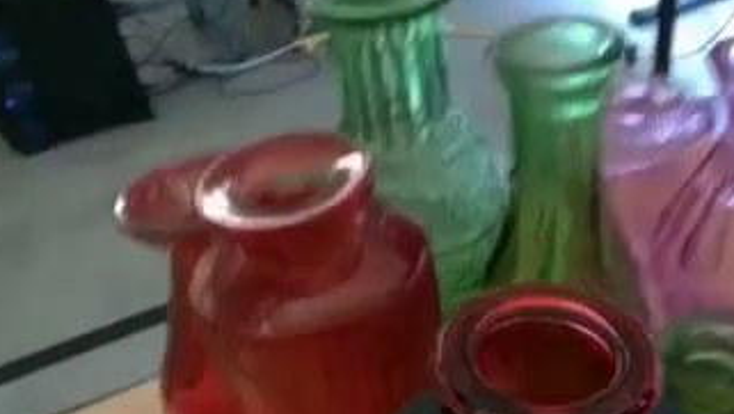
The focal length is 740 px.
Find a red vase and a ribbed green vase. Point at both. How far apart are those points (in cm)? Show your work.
Red vase: pixel (314, 289), depth ≈ 15.5 cm
Ribbed green vase: pixel (721, 383), depth ≈ 16.9 cm
Difference in the image plane ≈ 9.3 cm
Depth difference = 16.9 - 15.5 = 1.4 cm
Total distance = √(difference in the image plane² + depth difference²) = √(9.3² + 1.4²) = 9.4 cm
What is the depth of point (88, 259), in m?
1.885
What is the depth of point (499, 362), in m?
0.103
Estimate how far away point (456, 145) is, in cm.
23.5
